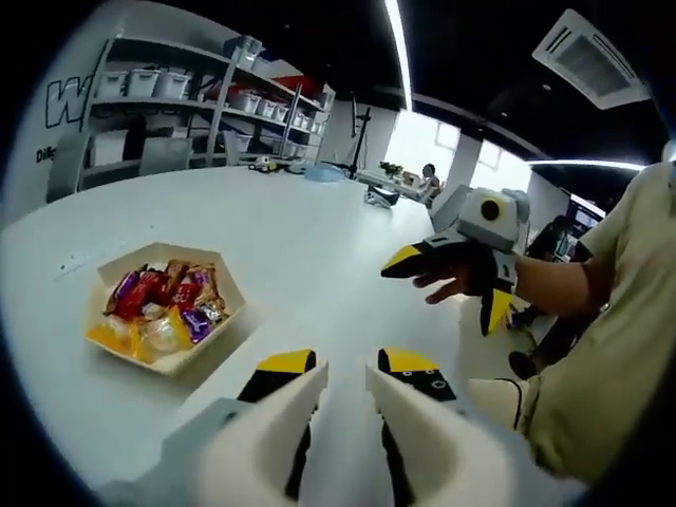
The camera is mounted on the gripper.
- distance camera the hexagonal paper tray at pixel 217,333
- 169 millimetres.
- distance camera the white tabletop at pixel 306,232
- 508 millimetres.
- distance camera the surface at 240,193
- 663 millimetres.
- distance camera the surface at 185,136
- 1691 millimetres.
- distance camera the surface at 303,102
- 3293 millimetres.
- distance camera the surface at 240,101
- 2082 millimetres.
